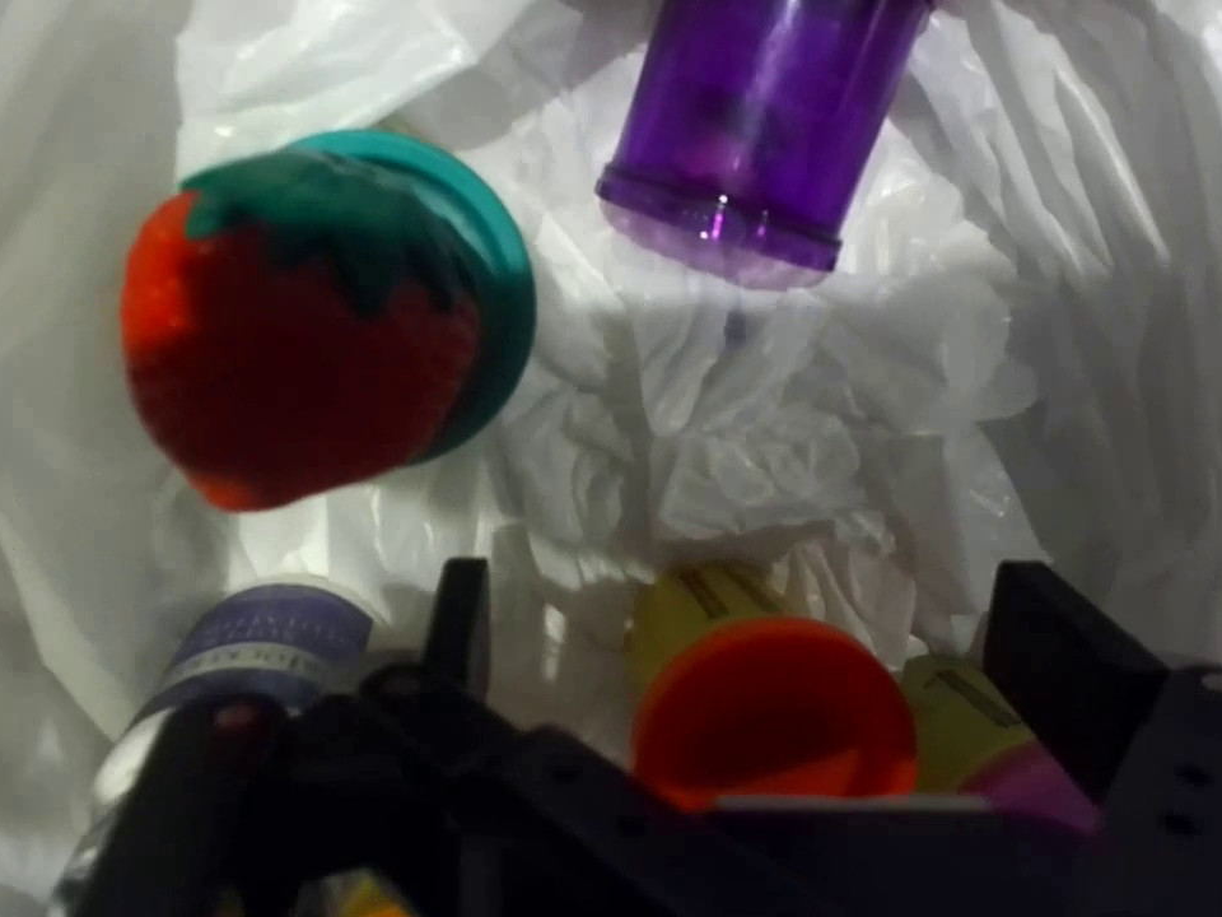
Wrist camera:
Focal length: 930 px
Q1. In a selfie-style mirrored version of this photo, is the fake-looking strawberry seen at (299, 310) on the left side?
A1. no

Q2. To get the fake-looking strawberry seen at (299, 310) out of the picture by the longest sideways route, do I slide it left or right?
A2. right

